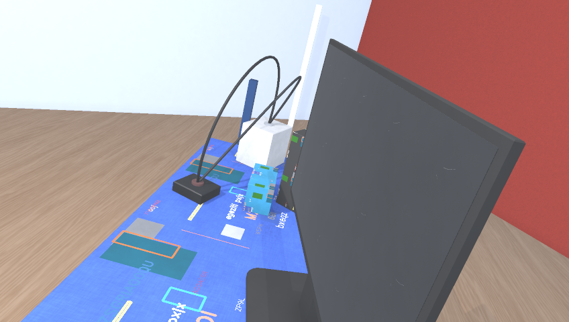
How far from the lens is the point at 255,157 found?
1.122m

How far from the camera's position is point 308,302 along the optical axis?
597mm

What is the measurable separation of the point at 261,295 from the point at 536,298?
2418mm

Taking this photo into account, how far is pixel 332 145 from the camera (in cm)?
57.7

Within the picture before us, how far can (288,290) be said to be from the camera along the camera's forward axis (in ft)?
2.216

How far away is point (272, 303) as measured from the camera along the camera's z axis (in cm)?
63.7

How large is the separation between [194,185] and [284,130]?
350mm

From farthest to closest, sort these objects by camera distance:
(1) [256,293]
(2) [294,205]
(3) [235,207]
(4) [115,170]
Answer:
(4) [115,170]
(3) [235,207]
(2) [294,205]
(1) [256,293]

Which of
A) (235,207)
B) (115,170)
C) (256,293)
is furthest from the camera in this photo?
(115,170)

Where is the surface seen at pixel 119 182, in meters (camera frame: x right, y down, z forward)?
(-1.091, 0.139, 2.492)

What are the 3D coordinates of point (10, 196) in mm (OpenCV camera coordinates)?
(-1523, 199, 2098)

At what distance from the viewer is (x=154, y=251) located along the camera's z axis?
703mm

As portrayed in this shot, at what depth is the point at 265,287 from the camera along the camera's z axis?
668mm

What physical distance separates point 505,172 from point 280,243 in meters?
0.627

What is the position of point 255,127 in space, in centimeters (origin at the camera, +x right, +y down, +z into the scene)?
(-8.3, -9.6, 109.5)

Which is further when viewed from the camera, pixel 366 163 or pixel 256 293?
pixel 256 293

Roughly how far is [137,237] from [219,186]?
0.251 meters

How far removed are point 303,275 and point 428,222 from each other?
1.535 ft

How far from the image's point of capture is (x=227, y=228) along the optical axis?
2.701 feet

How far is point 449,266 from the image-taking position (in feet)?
0.854

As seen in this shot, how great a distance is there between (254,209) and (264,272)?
0.728 feet

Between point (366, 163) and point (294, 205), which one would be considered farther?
point (294, 205)

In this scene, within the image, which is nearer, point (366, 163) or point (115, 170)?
point (366, 163)
